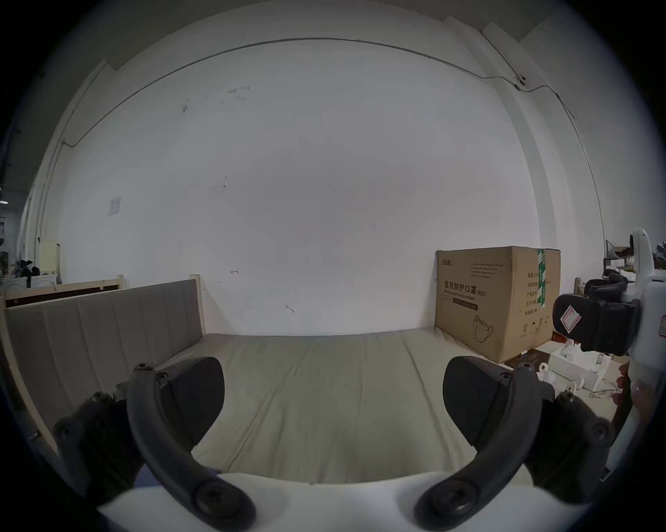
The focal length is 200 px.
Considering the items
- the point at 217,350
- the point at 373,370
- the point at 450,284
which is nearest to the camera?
the point at 373,370

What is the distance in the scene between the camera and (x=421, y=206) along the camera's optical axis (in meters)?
1.14

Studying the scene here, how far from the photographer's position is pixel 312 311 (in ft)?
3.70

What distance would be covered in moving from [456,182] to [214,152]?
1701mm

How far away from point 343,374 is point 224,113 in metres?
1.83

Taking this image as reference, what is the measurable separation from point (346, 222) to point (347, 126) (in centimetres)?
68.2

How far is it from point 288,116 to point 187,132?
0.84m

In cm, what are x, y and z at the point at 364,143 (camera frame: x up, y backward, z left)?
(79.7, -110.7, -20.3)

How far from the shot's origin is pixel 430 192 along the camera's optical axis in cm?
113.9

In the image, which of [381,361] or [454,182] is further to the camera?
[454,182]

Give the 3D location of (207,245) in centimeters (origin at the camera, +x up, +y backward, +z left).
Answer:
(13.4, -107.5, 79.2)

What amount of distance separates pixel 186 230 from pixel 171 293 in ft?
1.63

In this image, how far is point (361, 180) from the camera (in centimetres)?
111.9

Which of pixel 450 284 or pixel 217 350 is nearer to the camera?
pixel 217 350

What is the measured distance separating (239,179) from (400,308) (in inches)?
50.98

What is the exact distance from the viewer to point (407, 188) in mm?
1133

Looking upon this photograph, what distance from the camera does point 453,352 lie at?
2.491 ft

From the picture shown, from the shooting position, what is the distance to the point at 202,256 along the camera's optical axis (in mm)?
1074

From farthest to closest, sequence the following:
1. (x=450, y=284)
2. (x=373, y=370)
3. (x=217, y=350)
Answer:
1. (x=450, y=284)
2. (x=217, y=350)
3. (x=373, y=370)

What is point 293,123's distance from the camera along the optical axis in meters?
1.08

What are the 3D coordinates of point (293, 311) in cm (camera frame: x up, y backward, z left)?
(-26.1, -112.0, 23.4)

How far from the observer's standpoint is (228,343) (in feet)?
3.12
